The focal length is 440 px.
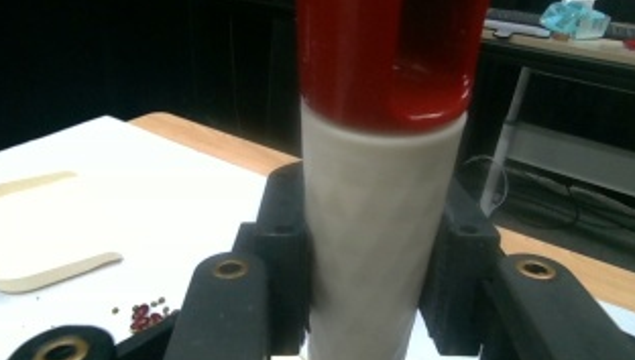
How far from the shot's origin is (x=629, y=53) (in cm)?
101.9

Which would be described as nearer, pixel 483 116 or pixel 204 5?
pixel 204 5

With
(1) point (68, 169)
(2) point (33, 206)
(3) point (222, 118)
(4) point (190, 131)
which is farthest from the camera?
(3) point (222, 118)

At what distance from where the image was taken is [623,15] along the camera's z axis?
1.58m

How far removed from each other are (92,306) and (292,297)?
337 millimetres

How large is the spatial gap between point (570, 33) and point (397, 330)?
1.28 m

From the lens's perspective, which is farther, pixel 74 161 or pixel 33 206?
pixel 74 161

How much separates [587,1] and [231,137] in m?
1.00

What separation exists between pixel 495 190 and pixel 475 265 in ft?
5.67

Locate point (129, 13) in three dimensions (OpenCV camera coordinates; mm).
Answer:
(-589, -523, 1391)

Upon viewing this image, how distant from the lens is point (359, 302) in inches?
3.14

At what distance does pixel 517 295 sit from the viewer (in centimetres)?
6.5

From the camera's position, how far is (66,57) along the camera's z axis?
127.8 cm

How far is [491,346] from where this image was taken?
0.07m

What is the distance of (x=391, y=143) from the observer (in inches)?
2.38

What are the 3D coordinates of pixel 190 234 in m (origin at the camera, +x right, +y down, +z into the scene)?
(-0.127, 0.055, 0.444)

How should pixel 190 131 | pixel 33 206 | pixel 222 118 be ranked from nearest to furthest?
1. pixel 33 206
2. pixel 190 131
3. pixel 222 118

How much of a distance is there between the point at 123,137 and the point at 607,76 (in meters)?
0.97

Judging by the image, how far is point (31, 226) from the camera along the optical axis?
17.25 inches

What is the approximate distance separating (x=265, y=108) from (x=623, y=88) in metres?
1.12

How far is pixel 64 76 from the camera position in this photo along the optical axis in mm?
1290

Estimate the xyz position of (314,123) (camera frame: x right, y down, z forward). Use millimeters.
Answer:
(0, -8, 63)

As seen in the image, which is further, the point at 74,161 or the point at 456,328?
the point at 74,161
